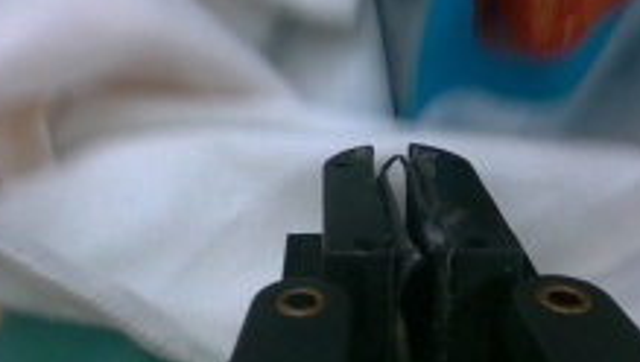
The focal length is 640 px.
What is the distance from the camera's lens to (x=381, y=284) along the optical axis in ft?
0.264

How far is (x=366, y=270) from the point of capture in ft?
0.264

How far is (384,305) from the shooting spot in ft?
0.265

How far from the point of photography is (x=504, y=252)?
7.8cm
